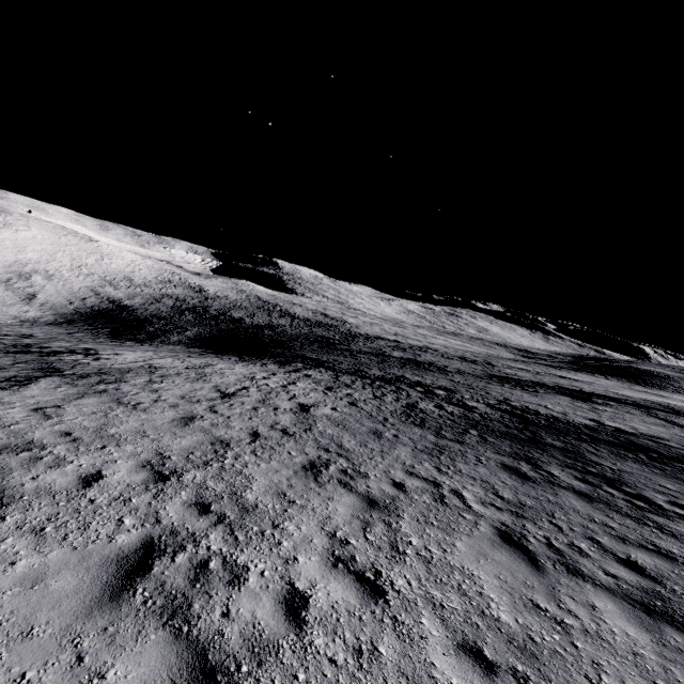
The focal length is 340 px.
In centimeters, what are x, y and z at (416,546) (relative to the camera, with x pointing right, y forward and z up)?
(118, 543, -325)

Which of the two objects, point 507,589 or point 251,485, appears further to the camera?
point 251,485

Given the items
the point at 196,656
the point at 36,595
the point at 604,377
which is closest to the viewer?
the point at 196,656

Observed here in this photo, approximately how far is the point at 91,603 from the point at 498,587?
16.3 feet

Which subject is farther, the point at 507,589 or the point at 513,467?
the point at 513,467

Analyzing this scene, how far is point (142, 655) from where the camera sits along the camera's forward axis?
3.02m

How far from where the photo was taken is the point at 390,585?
447cm

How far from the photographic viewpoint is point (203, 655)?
3119mm

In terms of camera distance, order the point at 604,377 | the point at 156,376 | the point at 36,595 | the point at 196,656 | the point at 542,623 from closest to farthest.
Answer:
the point at 196,656, the point at 36,595, the point at 542,623, the point at 156,376, the point at 604,377

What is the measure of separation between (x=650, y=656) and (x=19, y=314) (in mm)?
77207

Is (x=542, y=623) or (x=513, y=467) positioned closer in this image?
(x=542, y=623)

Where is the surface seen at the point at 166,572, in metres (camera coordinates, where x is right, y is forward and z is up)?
(-2.06, 4.01, -2.70)

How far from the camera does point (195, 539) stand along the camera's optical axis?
468cm

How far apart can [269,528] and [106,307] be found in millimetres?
80650

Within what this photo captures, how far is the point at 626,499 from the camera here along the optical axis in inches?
337

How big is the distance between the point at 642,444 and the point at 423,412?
8.84m

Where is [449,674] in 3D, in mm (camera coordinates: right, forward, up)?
(1059, 3371, -3282)

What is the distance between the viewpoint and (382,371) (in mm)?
31438

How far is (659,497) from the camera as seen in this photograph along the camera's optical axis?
890 cm

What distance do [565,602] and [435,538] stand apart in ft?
6.09

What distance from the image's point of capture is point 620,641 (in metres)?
4.14

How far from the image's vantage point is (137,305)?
7512 cm

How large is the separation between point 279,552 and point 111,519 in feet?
7.83
